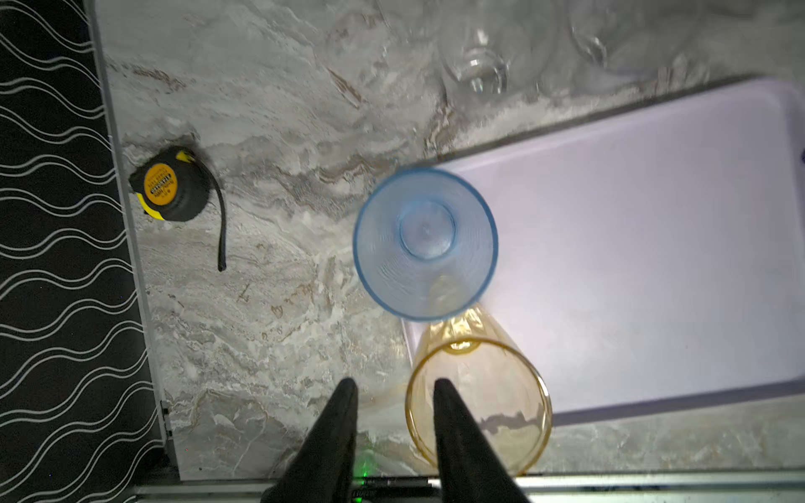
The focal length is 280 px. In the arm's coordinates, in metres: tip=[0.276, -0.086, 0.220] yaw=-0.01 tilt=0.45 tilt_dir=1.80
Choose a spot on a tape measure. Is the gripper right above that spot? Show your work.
Tape measure: at (172, 182)
Going straight down, the gripper lands at: (418, 280)
Error right in the picture ≈ -0.257 m
Error up in the picture ≈ 0.097 m
Picture right, in the arm's axes = (cos(yaw), sin(yaw)) = (cos(-0.01), sin(-0.01)) = (1.000, -0.010)
Picture up, in the arm's axes = (-sin(yaw), cos(yaw)) = (0.010, 1.000)
Move = error right * picture right + error up * picture up = -0.257 * (1.000, -0.010) + 0.097 * (0.010, 1.000) = (-0.256, 0.100) m
New position = tip + move = (0.276, -0.086) + (-0.256, 0.100) = (0.020, 0.014) m
Length of the move = sqrt((-0.256)^2 + 0.100^2) = 0.275 m
Lined up (within 0.02 m)? 0.275 >= 0.02, so no
